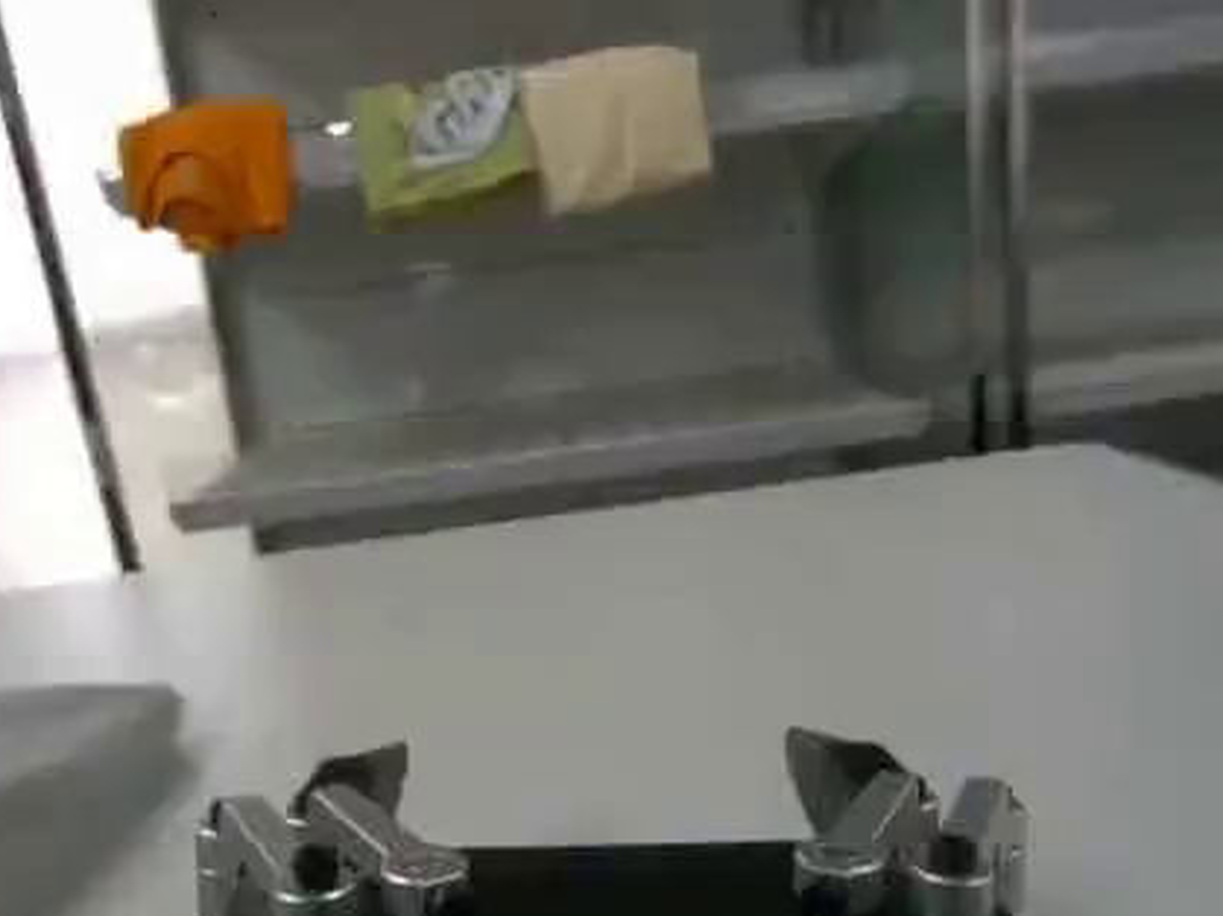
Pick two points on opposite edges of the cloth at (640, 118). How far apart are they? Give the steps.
Real span ≈ 18.7 cm
Edges: (535, 144), (703, 104)
Span in pixels = sqrt((703 - 535)^2 + (144 - 104)^2) = 173 px
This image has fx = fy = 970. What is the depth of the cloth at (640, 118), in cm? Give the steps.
Depth = focal length * real span / span in pixels = 970 * 18.7 / 173 = 104.8 cm
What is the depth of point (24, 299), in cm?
167.1
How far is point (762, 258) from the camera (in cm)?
143.8
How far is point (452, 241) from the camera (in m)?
1.43
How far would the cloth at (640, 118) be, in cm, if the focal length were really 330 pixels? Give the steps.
Depth = focal length * real span / span in pixels = 330 * 18.7 / 173 = 35.7 cm
